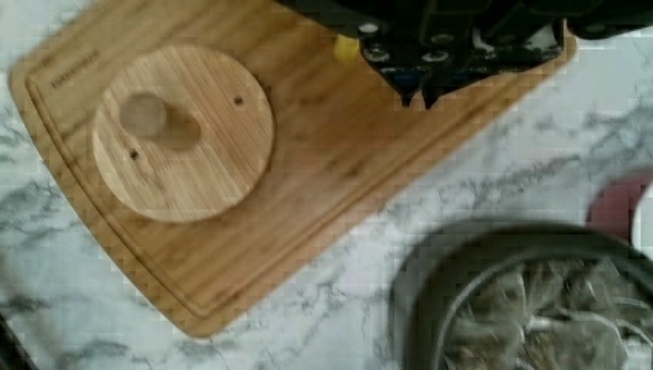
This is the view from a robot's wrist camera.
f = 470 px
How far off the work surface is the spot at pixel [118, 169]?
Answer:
43 mm
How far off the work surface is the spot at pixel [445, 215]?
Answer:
0 mm
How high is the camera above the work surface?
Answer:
404 mm
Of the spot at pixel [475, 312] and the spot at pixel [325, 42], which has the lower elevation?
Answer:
the spot at pixel [325, 42]
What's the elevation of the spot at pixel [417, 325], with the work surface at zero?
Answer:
133 mm
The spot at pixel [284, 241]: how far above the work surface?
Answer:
19 mm
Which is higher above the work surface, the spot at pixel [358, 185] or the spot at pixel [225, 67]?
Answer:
the spot at pixel [225, 67]
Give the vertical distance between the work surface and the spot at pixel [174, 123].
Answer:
93 mm
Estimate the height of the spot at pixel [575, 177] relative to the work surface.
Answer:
0 mm
